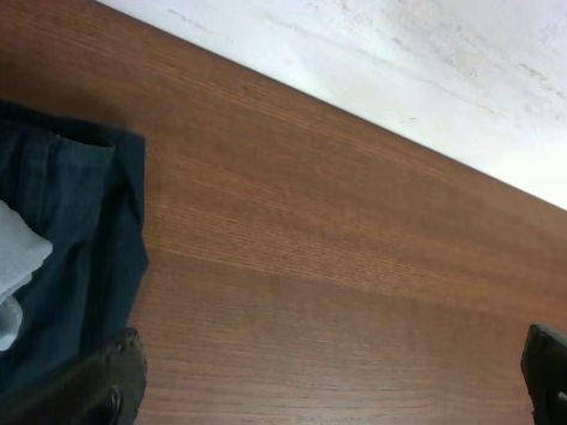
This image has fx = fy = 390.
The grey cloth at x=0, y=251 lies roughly 15 cm from the fingertips.
